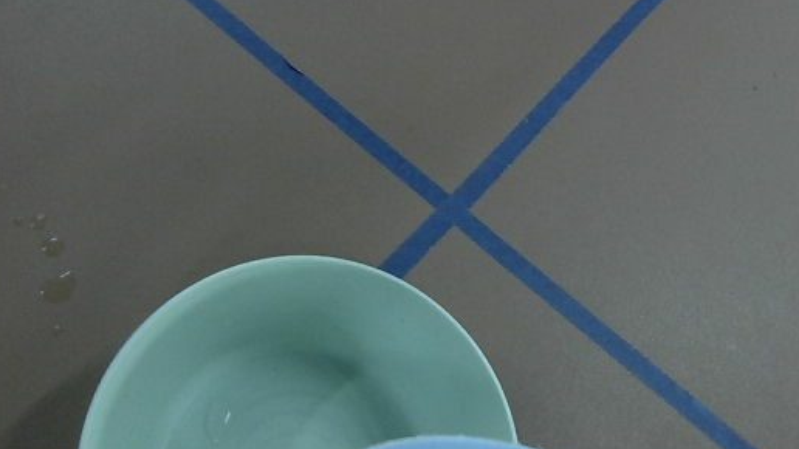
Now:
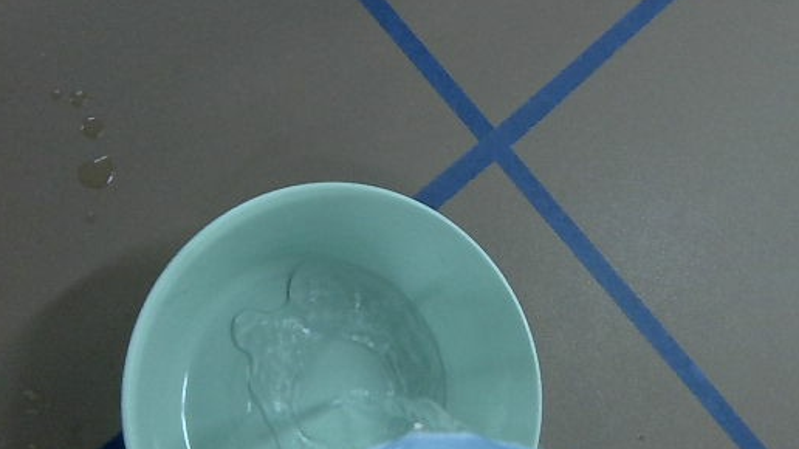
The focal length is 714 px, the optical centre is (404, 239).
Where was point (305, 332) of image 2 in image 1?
[277, 417]
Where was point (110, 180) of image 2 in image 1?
[75, 293]
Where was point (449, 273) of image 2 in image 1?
[409, 332]
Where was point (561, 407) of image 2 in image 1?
out of view
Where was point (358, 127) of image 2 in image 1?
[314, 212]
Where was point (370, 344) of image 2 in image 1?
[346, 419]
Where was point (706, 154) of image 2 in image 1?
[670, 190]
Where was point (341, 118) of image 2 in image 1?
[296, 206]
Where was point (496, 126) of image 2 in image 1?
[451, 192]
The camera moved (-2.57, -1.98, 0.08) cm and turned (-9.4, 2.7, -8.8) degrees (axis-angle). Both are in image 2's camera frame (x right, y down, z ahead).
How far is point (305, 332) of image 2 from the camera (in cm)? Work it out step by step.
Match in image 1: (277, 417)
Lens distortion: small
Without the rotation = (277, 417) rotated by (9.4, -2.7, 8.8) degrees = (229, 274)
Shift in x = 229 - 305 = -76 px
Pixels from centre = 229 - 404 = -175 px
Depth = (focal length * move right - pixels from centre * move ahead) / shift = (714 * (-2.57) - (-175) * 0.08) / (-76) = (-1834.98 - (-14)) / (-76) = -1820.98 / (-76) = 24.0 cm
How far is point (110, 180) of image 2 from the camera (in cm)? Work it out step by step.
Match in image 1: (75, 293)
Lens distortion: small
Without the rotation = (75, 293) rotated by (9.4, -2.7, 8.8) degrees = (35, 121)
Shift in x = 35 - 110 = -75 px
Pixels from centre = 35 - 404 = -369 px
Depth = (focal length * move right - pixels from centre * move ahead) / shift = (714 * (-2.57) - (-369) * 0.08) / (-75) = (-1834.98 - (-29.52)) / (-75) = -1805.46 / (-75) = 24.1 cm
